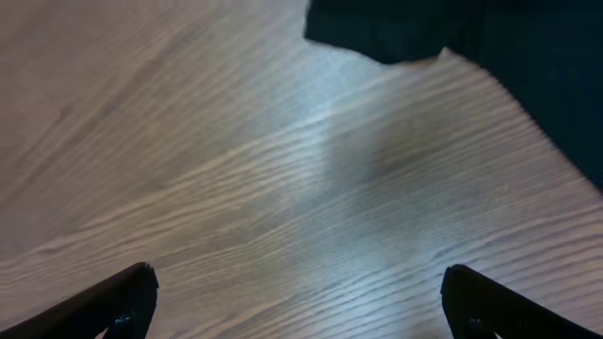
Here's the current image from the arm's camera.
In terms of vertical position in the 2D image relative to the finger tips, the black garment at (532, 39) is further up.
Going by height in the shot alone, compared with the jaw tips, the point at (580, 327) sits lower.
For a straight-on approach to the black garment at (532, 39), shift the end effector 17 cm to the right and 7 cm up.
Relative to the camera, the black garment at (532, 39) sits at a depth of 23 cm.
